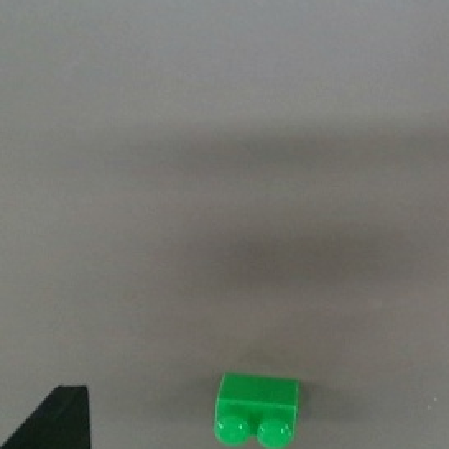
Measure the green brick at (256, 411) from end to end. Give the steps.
Physical span ≈ 6.3 cm
Opposite edges: (214, 408), (296, 415)
Span in pixels = √((296 - 214)² + (415 - 408)²) = 82 px
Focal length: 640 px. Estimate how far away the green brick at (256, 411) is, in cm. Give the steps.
Distance = focal length × physical span / span in pixels = 640 × 6.3 / 82 = 49.2 cm
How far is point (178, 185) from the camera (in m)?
0.486
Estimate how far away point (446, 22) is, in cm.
45.9
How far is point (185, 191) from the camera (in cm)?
48.8
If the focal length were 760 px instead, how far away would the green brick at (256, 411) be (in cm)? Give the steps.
Distance = focal length × physical span / span in pixels = 760 × 6.3 / 82 = 58.4 cm
